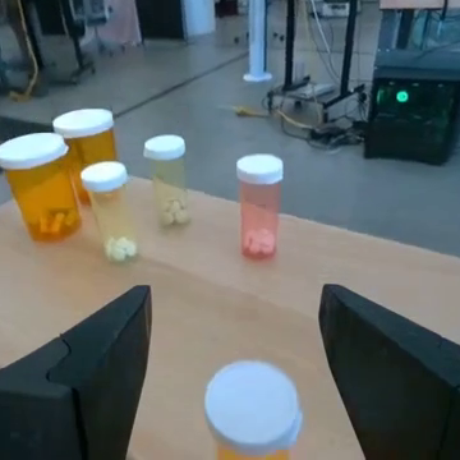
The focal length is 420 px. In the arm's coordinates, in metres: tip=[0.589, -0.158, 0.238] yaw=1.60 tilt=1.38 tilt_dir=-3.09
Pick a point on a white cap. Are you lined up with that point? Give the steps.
White cap: pixel (252, 398)
Going straight down, the gripper lands at: (247, 373)
Gap right in the image ≈ 0.001 m
Gap up in the image ≈ -0.008 m
Image right, in the arm's axes = (cos(yaw), sin(yaw)) = (cos(1.60), sin(1.60)) = (-0.029, 1.000)
Image up, in the arm's axes = (-sin(yaw), cos(yaw)) = (-1.000, -0.029)
Move = gap right × image right + gap up × image up = 0.001 × (-0.029, 1.000) + (-0.008) × (-1.000, -0.029) = (0.008, 0.001) m
New position = tip + move = (0.589, -0.158) + (0.008, 0.001) = (0.597, -0.157) m
Distance to move = √(0.008² + 0.001²) = 0.008 m
Lined up (within 0.02 m)? 0.008 < 0.02, so yes
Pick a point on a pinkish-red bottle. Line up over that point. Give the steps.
Pinkish-red bottle: pixel (258, 166)
Going straight down, the gripper lands at: (247, 373)
Gap right in the image ≈ 0.020 m
Gap up in the image ≈ 0.138 m
Image right, in the arm's axes = (cos(yaw), sin(yaw)) = (cos(1.60), sin(1.60)) = (-0.029, 1.000)
Image up, in the arm's axes = (-sin(yaw), cos(yaw)) = (-1.000, -0.029)
Move = gap right × image right + gap up × image up = 0.020 × (-0.029, 1.000) + 0.138 × (-1.000, -0.029) = (-0.139, 0.016) m
New position = tip + move = (0.589, -0.158) + (-0.139, 0.016) = (0.450, -0.142) m
Distance to move = √((-0.139)² + 0.016²) = 0.140 m
Already lined up (within 0.02 m)? 0.140 ≥ 0.02, so no
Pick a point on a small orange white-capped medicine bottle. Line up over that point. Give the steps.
Small orange white-capped medicine bottle: pixel (31, 157)
Going straight down, the gripper lands at: (247, 373)
Gap right in the image ≈ -0.121 m
Gap up in the image ≈ 0.168 m
Image right, in the arm's axes = (cos(yaw), sin(yaw)) = (cos(1.60), sin(1.60)) = (-0.029, 1.000)
Image up, in the arm's axes = (-sin(yaw), cos(yaw)) = (-1.000, -0.029)
Move = gap right × image right + gap up × image up = -0.121 × (-0.029, 1.000) + 0.168 × (-1.000, -0.029) = (-0.164, -0.126) m
New position = tip + move = (0.589, -0.158) + (-0.164, -0.126) = (0.425, -0.284) m
Distance to move = √((-0.164)² + (-0.126)²) = 0.207 m
Already lined up (within 0.02 m)? 0.207 ≥ 0.02, so no
